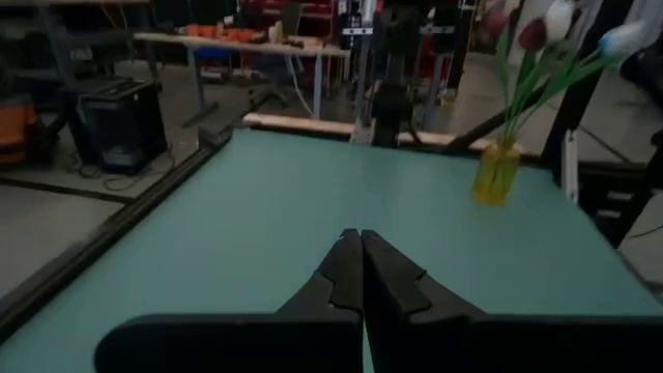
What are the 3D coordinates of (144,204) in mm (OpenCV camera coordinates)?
(-306, 24, 539)

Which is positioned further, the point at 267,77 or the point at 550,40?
the point at 267,77

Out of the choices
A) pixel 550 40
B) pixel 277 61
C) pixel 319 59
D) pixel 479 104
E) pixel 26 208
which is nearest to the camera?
pixel 550 40

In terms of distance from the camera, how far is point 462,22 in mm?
493

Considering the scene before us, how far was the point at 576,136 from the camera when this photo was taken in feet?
2.307

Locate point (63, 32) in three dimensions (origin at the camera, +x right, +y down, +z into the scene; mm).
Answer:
(-2277, -1325, 2798)

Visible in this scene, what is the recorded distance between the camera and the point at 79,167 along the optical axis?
2.408 metres

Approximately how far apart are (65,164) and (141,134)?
63.3 cm

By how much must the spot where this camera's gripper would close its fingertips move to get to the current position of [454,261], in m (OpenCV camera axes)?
(0.164, 0.085, 0.375)

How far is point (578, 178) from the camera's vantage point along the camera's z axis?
0.742 meters

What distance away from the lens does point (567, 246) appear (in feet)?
1.718

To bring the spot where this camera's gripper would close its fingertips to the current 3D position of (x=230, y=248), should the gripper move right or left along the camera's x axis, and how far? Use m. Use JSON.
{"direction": "left", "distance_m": 0.159}

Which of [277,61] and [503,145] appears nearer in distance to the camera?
[503,145]

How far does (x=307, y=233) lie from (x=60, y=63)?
3.364m

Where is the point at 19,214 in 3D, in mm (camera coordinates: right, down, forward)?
(-1820, 146, 1920)

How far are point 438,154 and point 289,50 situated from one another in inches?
90.92

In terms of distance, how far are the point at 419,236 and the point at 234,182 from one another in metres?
0.350

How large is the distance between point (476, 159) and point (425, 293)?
779 millimetres

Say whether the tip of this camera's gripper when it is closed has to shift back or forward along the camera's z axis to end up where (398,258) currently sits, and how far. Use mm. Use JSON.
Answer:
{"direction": "back", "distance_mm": 27}

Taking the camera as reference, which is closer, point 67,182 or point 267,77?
point 67,182

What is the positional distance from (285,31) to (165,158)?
1.661 m

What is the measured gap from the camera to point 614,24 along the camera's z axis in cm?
58.0

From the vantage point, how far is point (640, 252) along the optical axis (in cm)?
193.7

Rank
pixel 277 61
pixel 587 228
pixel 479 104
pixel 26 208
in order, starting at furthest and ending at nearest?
pixel 479 104
pixel 277 61
pixel 26 208
pixel 587 228

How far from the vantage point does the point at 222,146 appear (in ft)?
2.505

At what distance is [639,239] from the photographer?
2034 mm

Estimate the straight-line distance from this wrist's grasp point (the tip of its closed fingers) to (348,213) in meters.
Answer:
0.462
